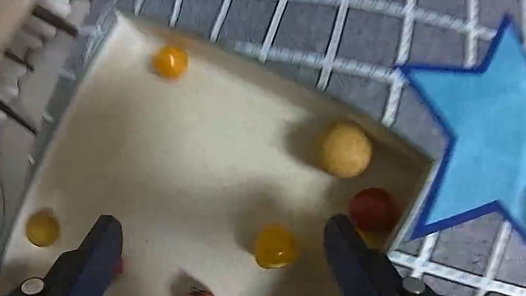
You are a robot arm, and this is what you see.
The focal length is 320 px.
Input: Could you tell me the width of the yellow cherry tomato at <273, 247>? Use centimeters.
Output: About 2.1 cm, judging by the image.
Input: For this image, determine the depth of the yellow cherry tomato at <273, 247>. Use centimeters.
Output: It's about 14.0 cm away.
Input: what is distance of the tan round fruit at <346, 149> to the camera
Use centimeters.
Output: Roughly 13.2 cm.
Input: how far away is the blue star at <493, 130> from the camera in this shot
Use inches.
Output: Around 4.7 in.
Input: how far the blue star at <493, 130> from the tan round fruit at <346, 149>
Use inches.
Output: Just about 3.3 in.
